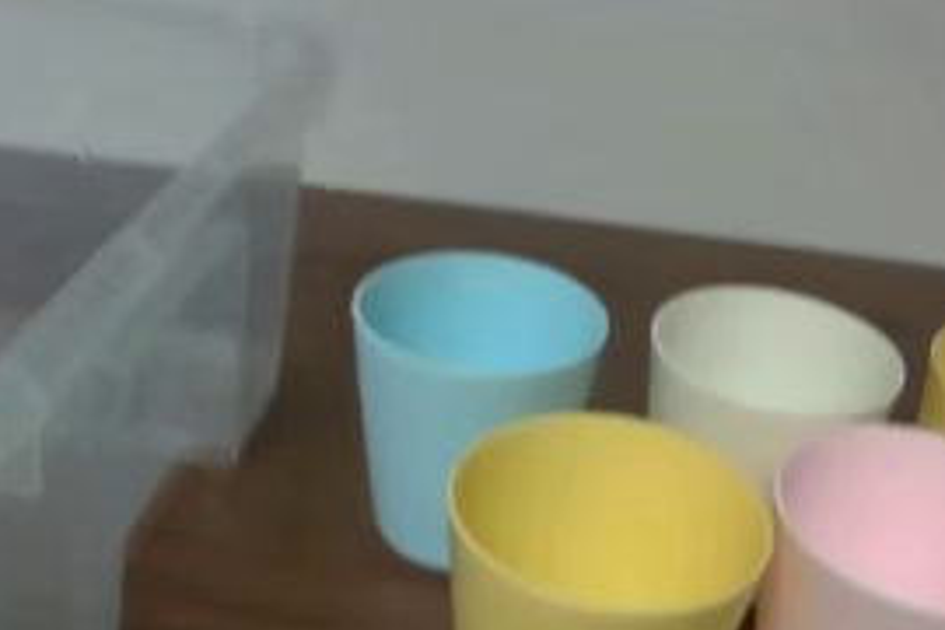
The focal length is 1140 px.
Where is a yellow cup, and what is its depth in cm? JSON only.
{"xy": [607, 516], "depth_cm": 29.6}
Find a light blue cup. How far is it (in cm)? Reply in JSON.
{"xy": [484, 323], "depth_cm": 36.8}
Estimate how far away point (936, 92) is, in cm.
56.5
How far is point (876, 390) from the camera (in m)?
0.341
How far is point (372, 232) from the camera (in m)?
0.570
